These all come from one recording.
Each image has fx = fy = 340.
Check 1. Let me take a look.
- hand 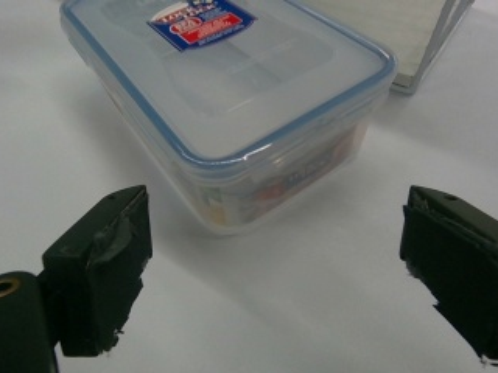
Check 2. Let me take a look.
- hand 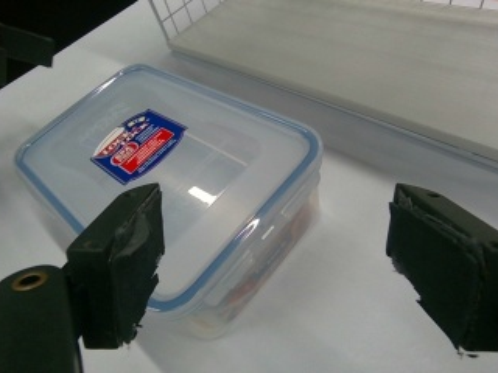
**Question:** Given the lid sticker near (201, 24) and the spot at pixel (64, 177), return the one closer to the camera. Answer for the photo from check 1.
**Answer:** The lid sticker near (201, 24).

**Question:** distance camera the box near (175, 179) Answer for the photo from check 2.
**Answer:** 18.2 cm.

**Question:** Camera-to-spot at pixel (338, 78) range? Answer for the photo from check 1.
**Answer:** 16.4 cm.

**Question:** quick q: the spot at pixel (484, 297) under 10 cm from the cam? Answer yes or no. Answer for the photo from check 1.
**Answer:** Yes.

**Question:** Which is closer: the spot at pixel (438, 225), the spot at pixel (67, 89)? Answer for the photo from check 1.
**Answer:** The spot at pixel (438, 225).

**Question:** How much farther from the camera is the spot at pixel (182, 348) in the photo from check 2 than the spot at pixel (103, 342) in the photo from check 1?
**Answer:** 13.0 cm.

